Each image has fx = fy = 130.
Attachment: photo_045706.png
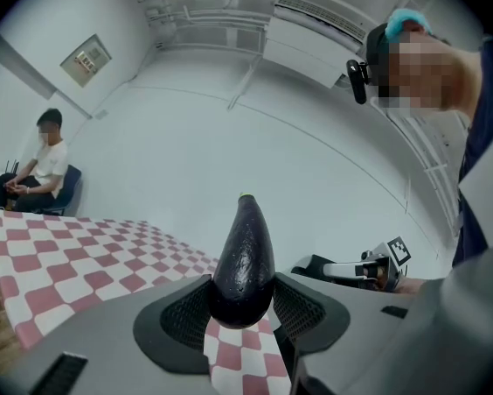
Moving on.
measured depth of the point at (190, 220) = 97.9 cm
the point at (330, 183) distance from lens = 112.0 cm
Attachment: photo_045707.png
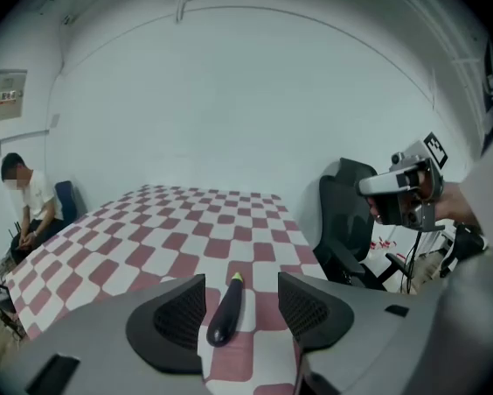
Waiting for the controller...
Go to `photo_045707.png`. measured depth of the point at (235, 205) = 68.2 cm
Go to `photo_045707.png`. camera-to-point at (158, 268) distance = 26.5 cm
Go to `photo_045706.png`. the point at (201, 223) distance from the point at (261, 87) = 157.8 cm
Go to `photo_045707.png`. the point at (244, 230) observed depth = 47.6 cm
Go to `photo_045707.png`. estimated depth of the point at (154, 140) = 78.3 cm
